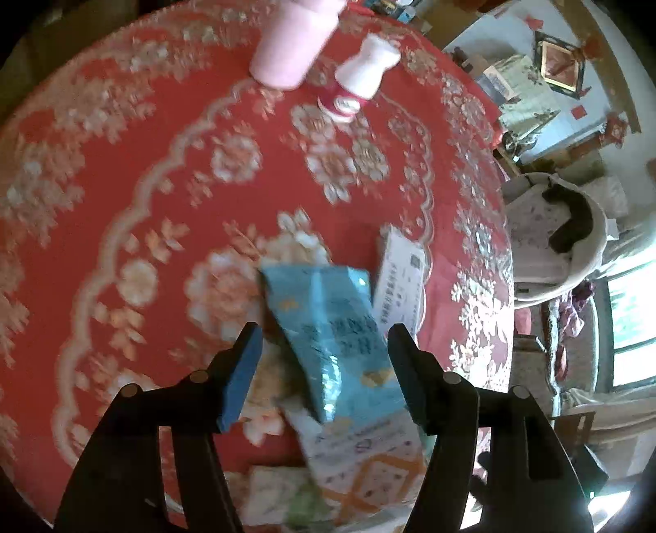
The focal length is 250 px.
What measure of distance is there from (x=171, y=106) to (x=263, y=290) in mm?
199

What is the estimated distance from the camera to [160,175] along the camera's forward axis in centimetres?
15.7

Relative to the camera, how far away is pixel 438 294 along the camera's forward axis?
10.24 inches

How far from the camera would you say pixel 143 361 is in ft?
0.41

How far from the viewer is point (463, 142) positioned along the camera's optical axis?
0.45 metres

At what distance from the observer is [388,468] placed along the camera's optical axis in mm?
134

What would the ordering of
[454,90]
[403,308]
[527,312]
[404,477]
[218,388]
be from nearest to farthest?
[218,388], [404,477], [403,308], [454,90], [527,312]

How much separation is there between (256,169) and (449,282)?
0.24 m

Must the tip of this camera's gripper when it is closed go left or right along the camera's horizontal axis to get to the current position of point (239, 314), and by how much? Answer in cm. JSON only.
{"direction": "left", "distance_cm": 5.8}

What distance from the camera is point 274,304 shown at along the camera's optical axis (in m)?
0.17

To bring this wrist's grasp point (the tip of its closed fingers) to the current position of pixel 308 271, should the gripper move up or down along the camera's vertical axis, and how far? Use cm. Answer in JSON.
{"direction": "up", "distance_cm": 3.3}

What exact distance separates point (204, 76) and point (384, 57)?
0.633 ft

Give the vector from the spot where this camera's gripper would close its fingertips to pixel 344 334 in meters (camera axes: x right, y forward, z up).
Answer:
(0.013, 0.033, -0.009)

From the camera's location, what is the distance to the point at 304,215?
20.7 centimetres

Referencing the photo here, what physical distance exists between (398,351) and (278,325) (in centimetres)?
9.8

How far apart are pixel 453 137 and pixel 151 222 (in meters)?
0.53

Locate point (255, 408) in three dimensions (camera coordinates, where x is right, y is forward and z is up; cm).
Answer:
(-4.7, 14.9, -9.6)

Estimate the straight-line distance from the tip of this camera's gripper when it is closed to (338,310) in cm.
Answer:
4.0

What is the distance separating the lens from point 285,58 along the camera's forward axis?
196 millimetres

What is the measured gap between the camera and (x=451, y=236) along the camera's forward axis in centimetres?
30.3

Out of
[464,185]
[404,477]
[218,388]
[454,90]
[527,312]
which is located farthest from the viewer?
[527,312]

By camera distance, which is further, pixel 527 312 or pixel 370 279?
pixel 527 312

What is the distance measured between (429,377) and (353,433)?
110 mm

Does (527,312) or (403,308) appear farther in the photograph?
(527,312)

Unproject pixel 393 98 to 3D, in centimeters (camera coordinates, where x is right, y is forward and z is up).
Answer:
(11.9, 35.3, 29.3)

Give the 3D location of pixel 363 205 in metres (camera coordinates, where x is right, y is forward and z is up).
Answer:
(0.038, 0.241, 0.061)

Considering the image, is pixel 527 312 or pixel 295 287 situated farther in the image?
pixel 527 312
